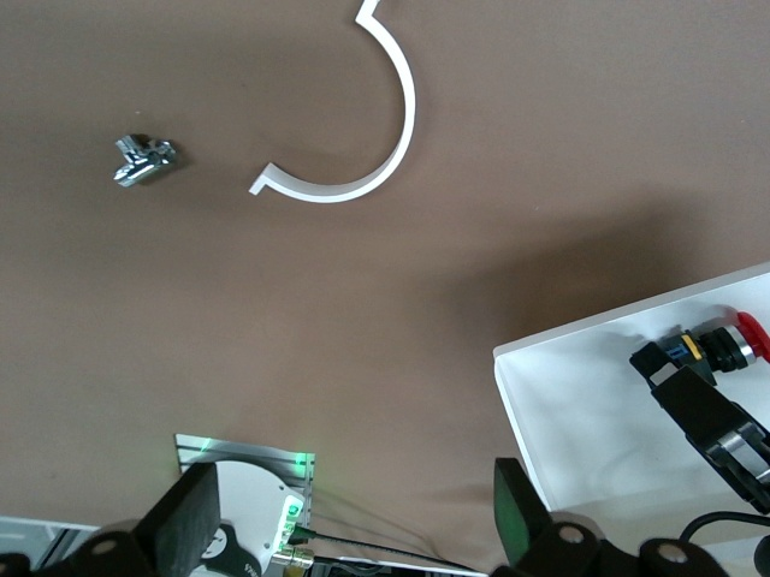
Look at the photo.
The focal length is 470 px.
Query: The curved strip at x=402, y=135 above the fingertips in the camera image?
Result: yes
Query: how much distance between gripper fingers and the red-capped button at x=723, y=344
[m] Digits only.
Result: 0.324
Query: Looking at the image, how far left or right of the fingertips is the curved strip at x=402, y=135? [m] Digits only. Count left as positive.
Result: -0.021
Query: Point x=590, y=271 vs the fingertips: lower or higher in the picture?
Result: higher
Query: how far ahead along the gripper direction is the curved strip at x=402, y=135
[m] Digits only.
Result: 0.245
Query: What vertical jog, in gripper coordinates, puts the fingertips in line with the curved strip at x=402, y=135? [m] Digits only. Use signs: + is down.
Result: -0.175
